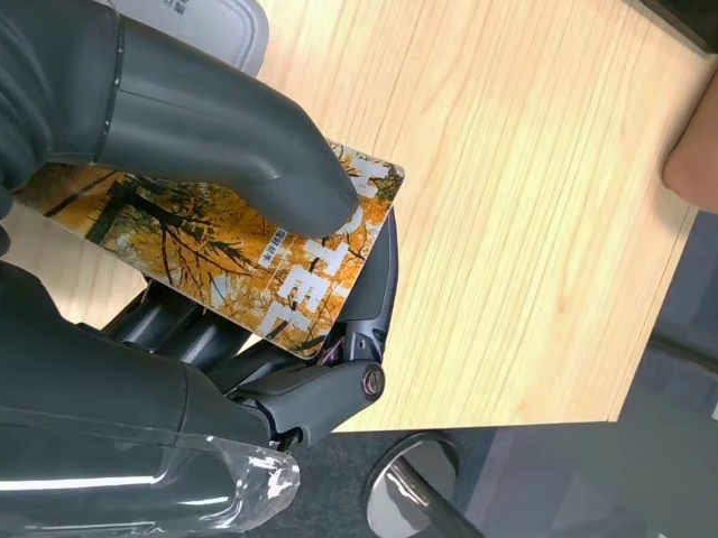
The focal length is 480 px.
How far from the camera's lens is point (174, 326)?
0.137m

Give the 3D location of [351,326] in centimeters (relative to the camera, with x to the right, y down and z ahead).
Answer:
(-0.2, 1.6, 13.7)

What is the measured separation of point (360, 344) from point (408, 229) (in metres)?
0.147

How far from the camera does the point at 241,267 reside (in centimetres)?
12.8

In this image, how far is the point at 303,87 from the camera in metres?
0.224

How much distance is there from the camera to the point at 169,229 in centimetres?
12.9

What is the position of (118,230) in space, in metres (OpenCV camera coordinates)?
(-0.066, -0.011, 0.129)

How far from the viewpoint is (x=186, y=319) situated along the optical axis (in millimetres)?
138

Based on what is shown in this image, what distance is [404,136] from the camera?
0.847ft

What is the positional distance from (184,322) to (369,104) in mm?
154

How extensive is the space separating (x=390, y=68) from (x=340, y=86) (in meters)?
0.030

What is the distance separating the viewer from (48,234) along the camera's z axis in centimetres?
18.4

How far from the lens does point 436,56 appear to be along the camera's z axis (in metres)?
0.256

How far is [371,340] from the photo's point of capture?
138 mm

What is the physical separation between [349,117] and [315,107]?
0.062 feet

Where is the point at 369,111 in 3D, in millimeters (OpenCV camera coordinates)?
(5, -79, 244)
